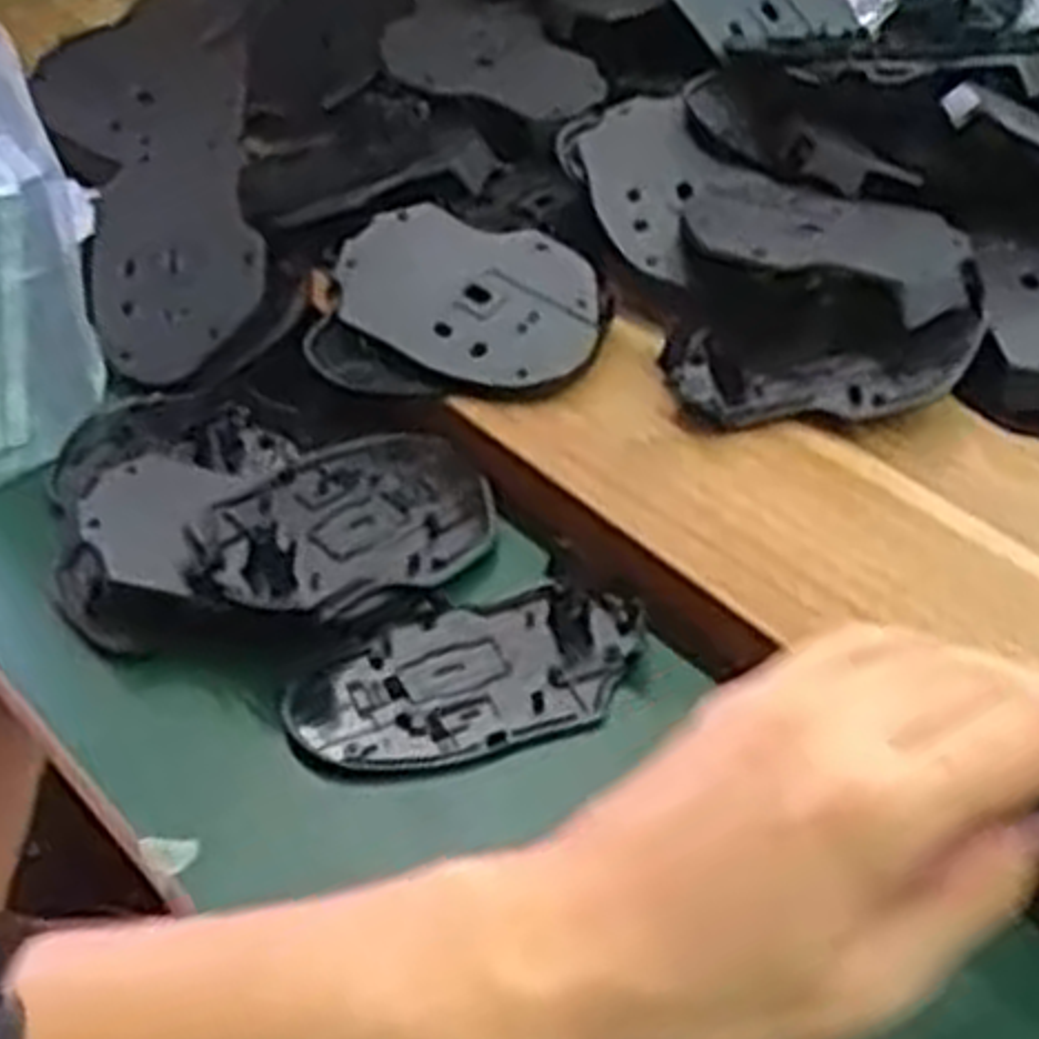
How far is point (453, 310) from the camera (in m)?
0.634
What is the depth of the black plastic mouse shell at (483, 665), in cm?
54.4
